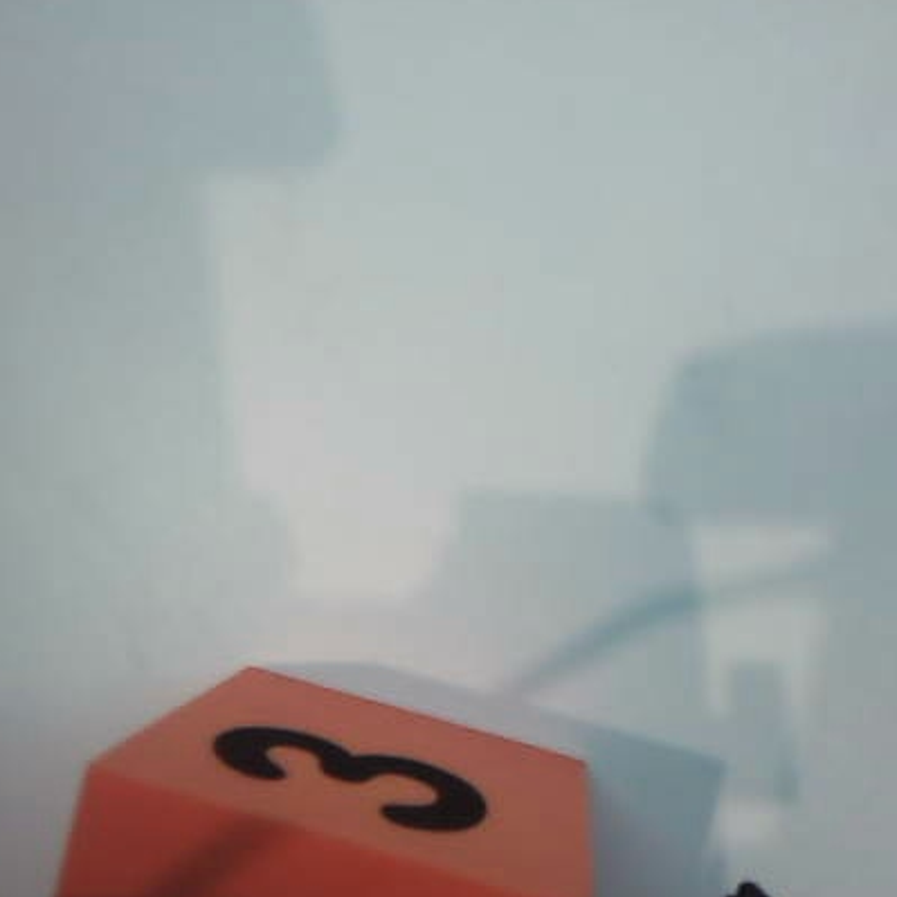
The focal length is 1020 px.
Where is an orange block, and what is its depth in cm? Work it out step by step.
Pixel: (322, 889)
Endpoints: (64, 867), (590, 867)
Apparent size = 590 - 64 = 526 px
True size ~ 5.1 cm
Distance from the camera = focal length * true size / apparent size = 1020 * 5.1 / 526 = 9.9 cm
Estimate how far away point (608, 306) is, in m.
0.138
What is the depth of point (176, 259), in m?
0.145
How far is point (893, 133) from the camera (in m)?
0.133
